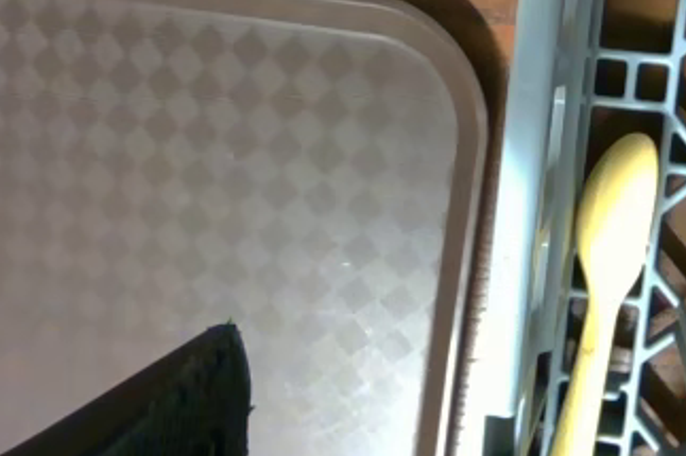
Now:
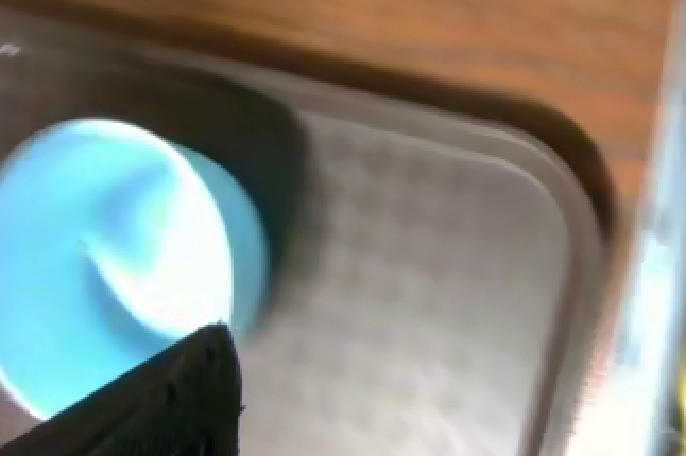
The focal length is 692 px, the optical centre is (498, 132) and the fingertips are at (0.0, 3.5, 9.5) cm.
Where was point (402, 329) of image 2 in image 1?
[302, 227]
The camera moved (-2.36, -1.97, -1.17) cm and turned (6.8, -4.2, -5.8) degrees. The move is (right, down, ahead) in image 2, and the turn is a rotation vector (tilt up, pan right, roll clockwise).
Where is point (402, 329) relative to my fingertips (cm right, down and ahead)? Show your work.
Same point in image 1: (302, 227)
Lens distortion: small
Corrected for the turn = (302, 227) rotated by (-6.8, 4.2, 5.8) degrees = (339, 292)
Disparity in x = 339 - 402 = -63 px
Pixels from centre = 339 - 498 = -159 px
Depth = (focal length * move right - pixels from centre * move ahead) / disparity = (692 * (-2.36) - (-159) * (-1.17)) / (-63) = (-1633.12 - 186.03) / (-63) = -1819.15 / (-63) = 28.9 cm
Right of the camera = (x - centre x) * depth / focal length = (402 - 498) * 28.9 / 692 = -4.0 cm
Down from the camera = (y - centre y) * depth / focal length = (329 - 132) * 28.9 / 692 = 8.2 cm
Offset = (right, down, depth) - fingertips = (-4.0, 8.2, 28.9) - (0.0, 3.5, 9.5) = (-4.0, 4.7, 19.4) cm
Between the fingers? no
